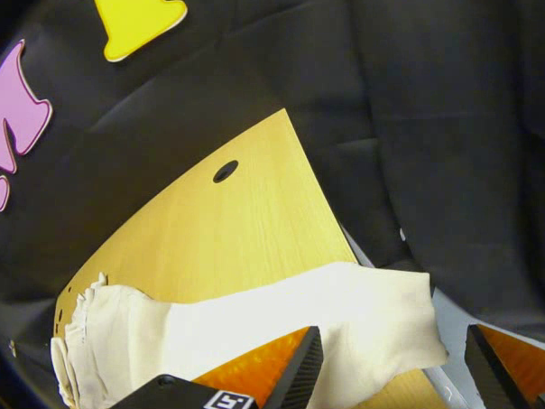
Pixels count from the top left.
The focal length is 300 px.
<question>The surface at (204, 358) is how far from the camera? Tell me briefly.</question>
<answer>The depth of the surface at (204, 358) is 0.227 metres.</answer>
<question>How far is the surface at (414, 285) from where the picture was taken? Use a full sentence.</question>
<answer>The distance between the lens and the surface at (414, 285) is 0.180 metres.</answer>
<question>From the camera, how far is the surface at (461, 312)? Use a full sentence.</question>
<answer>The range from the camera to the surface at (461, 312) is 0.702 metres.</answer>
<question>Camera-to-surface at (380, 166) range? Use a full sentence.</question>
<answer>Seen from the camera, the surface at (380, 166) lies at a depth of 0.612 metres.</answer>
